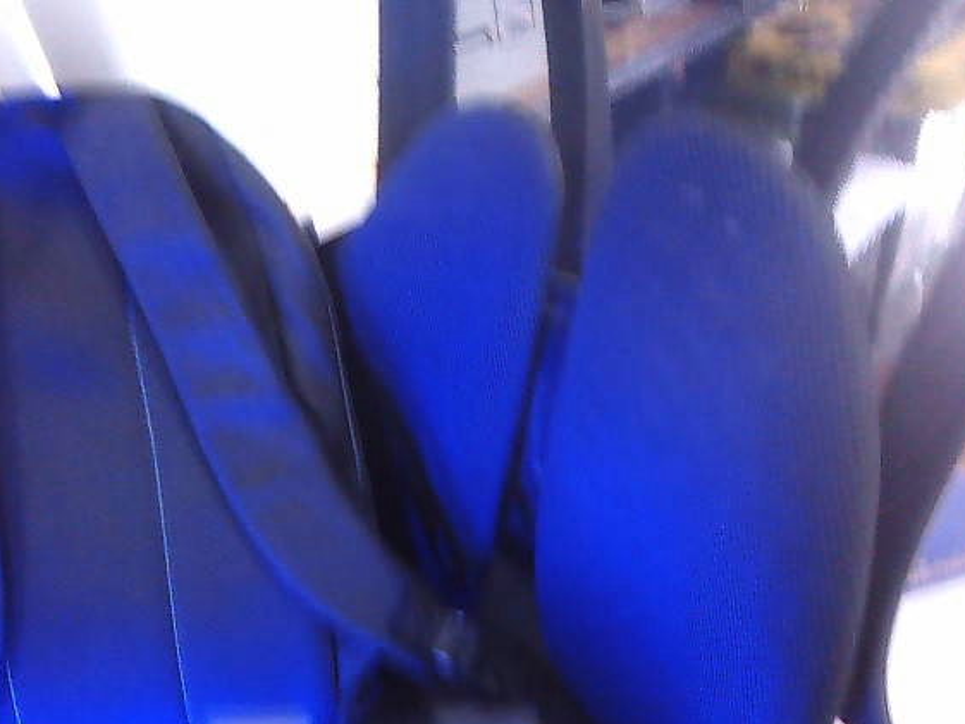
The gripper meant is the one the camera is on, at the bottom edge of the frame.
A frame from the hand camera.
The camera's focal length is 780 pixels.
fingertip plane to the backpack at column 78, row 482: 31.2 centimetres.
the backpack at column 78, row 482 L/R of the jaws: Left.
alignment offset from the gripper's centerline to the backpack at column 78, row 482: Left by 22.0 centimetres and down by 20.1 centimetres.
